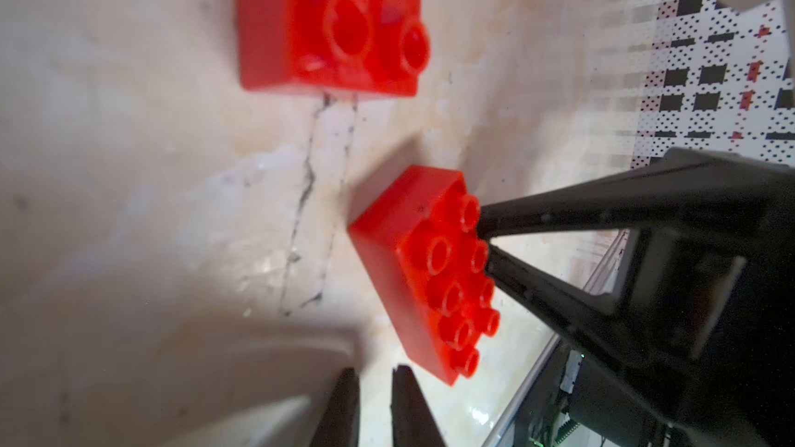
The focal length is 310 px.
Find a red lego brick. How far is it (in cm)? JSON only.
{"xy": [422, 250], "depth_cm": 7.7}
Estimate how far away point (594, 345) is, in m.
0.10
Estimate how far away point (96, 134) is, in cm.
4.6
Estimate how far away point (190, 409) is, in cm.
6.1
